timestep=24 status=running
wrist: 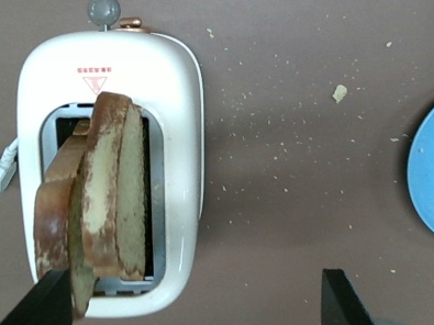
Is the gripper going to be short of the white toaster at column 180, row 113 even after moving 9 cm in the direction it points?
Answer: Yes.
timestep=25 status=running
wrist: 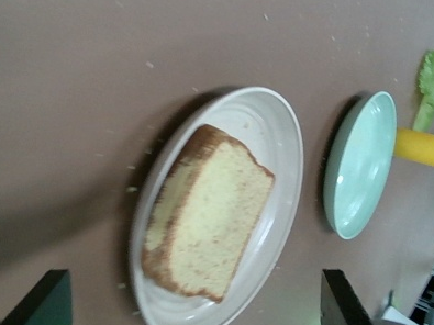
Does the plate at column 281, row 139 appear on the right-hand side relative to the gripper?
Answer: Yes.
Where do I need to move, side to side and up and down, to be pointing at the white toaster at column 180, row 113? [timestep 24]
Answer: Left by 2.2 cm, up by 5.2 cm.
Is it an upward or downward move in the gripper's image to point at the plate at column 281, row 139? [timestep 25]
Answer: Up.
